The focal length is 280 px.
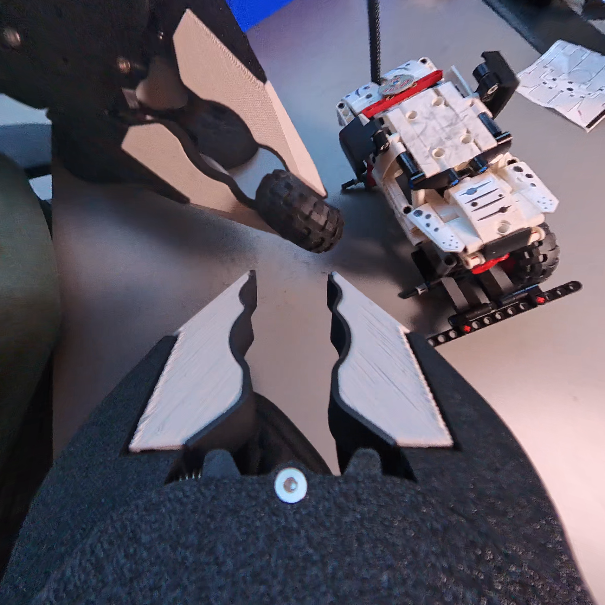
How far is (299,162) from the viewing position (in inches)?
6.21

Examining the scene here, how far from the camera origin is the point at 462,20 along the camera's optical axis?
0.393 m

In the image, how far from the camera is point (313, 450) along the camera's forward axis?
173mm

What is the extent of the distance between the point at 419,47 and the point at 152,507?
1.665 feet

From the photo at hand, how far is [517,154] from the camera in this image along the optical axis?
29.7 cm

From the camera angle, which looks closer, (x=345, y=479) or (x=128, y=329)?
(x=345, y=479)

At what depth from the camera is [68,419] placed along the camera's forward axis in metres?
0.178

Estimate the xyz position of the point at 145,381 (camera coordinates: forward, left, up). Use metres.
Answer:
(0.076, 0.043, -0.022)

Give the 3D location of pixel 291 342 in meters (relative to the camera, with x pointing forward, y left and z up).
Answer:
(0.208, 0.008, -0.030)

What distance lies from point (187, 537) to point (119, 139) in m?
0.174

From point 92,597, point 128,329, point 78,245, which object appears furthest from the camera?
point 78,245

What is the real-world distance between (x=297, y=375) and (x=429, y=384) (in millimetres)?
130

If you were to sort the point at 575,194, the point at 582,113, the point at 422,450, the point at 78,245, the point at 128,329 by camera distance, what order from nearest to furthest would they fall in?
the point at 422,450, the point at 128,329, the point at 78,245, the point at 575,194, the point at 582,113

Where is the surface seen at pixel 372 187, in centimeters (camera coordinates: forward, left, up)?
(26.8, -6.5, 10.8)

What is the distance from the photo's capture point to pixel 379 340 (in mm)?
92

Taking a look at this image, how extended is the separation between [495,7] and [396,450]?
0.622 metres

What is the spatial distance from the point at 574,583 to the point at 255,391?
16.6 cm

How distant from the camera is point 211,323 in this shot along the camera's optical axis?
0.098 m

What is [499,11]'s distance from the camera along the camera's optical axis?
16.06 inches

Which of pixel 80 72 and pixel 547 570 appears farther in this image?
pixel 80 72

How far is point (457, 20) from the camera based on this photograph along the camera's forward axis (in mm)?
392

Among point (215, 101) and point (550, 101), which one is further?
point (550, 101)

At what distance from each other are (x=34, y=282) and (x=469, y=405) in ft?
0.839
